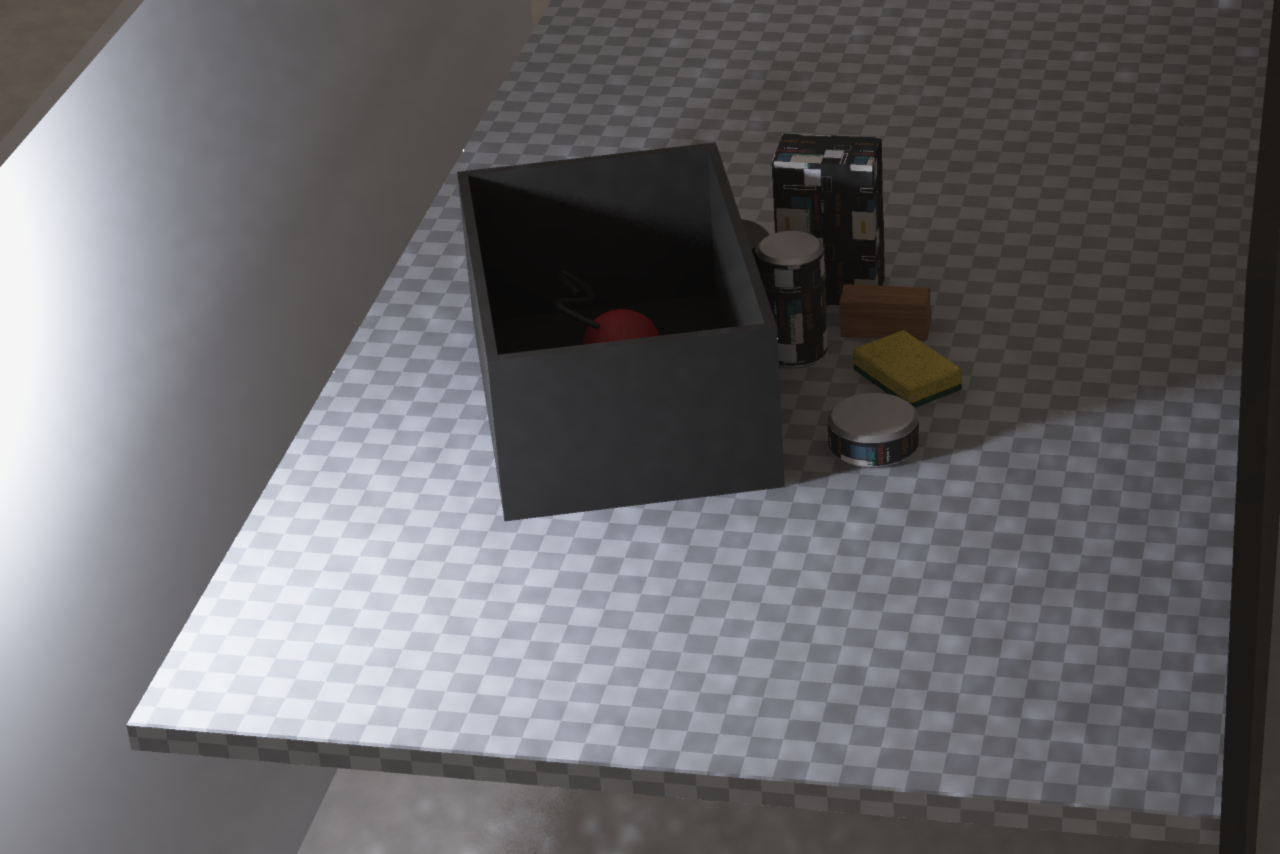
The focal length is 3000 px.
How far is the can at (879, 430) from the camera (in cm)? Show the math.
True span ≈ 8.3 cm
Opposite edges: (828, 430), (918, 430)
Span in pixels = 918 − 828 = 90 px
Distance from the camera = focal length × true span ÷ span in pixels = 3000 × 8.3 ÷ 90 = 276.7 cm
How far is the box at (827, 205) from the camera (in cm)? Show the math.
True span ≈ 17.2 cm
Opposite edges: (826, 135), (830, 304)
Span in pixels = √((830 − 826)² + (304 − 135)²) = 169 px
Distance from the camera = focal length × true span ÷ span in pixels = 3000 × 17.2 ÷ 169 = 305.3 cm
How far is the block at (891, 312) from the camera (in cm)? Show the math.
True span ≈ 8.9 cm
Opposite edges: (840, 311), (930, 313)
Span in pixels = √((930 − 840)² + (313 − 311)²) = 90 px
Distance from the camera = focal length × true span ÷ span in pixels = 3000 × 8.9 ÷ 90 = 296.7 cm
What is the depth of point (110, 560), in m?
2.833
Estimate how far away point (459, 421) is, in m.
2.900
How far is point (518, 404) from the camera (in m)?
2.682
